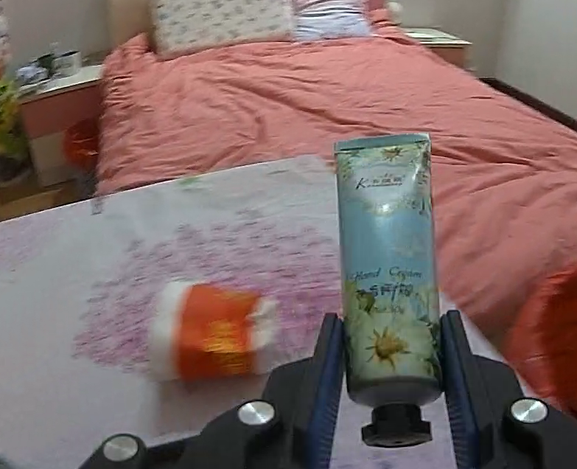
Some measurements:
[request] What is the depth value of the surface at (215, 465)?
[a] 6.8 cm
[b] 3.2 cm
[c] 4.7 cm
[reply] a
[request] Between the surface at (489, 47) and the surface at (363, 294), what's closest to the camera?
[a] the surface at (363, 294)
[b] the surface at (489, 47)
[reply] a
[request] Of the surface at (39, 425) and the surface at (441, 246), which sits deeper in the scene?
[a] the surface at (39, 425)
[b] the surface at (441, 246)
[reply] b
[request] What's the straight distance from the surface at (449, 268) over to the surface at (215, 465)?
[a] 315.0 cm
[b] 73.5 cm
[c] 652.2 cm
[d] 152.1 cm
[reply] b
